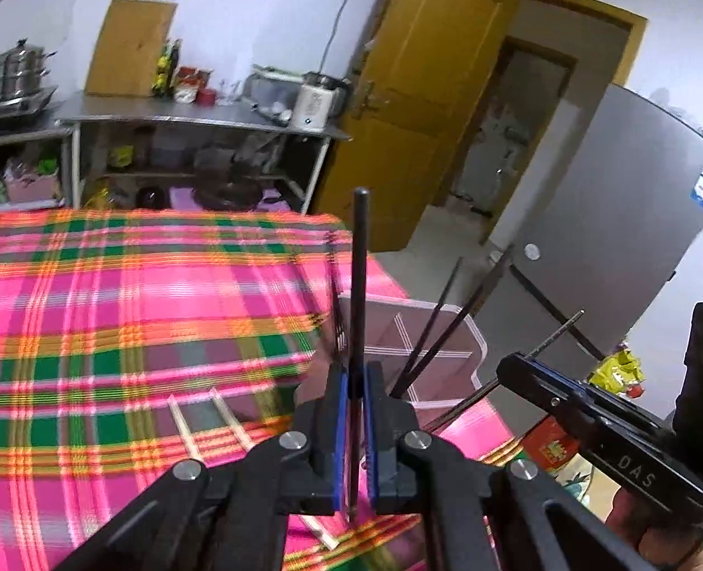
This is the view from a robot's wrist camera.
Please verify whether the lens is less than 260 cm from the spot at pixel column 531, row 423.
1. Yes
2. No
1.
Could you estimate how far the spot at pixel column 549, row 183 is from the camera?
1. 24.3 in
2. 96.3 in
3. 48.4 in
2.
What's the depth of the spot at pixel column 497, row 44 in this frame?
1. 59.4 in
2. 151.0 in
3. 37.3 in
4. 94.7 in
1.
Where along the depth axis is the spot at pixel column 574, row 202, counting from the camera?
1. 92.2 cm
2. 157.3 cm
1.
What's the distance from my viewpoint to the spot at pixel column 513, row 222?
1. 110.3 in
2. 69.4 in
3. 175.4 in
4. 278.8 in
1.
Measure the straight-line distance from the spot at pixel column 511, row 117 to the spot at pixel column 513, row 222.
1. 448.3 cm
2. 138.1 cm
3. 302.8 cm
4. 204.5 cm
2.
